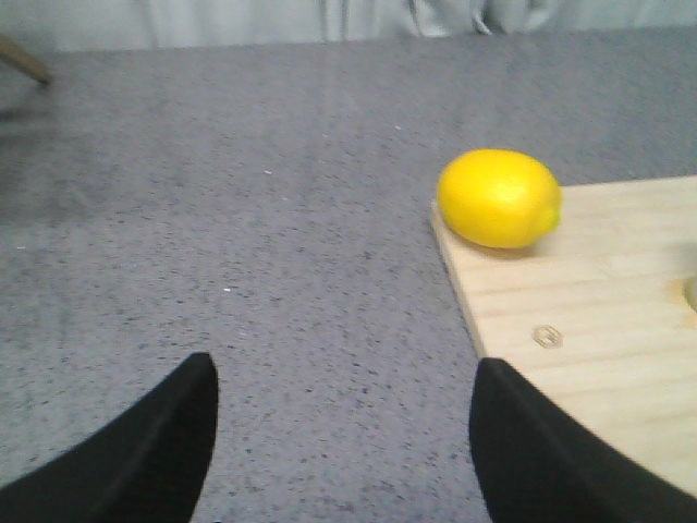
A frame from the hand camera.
Query: Depth reading at point (81, 377)?
Result: 32.6 cm
Query: Say which is nearer to the lens: point (251, 363) or point (674, 239).
Result: Point (251, 363)
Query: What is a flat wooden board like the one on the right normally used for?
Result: Chopping or cutting food
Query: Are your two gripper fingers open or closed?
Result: They are open, with a wide gap between them.
Query: Can you tell how far the pale wooden board at (588, 328) is from the camera?
Result: 33.5 cm
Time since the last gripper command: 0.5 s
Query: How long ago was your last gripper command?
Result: The last gripper command was 0.5 s ago.
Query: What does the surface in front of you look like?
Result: It is a grey, speckled countertop.
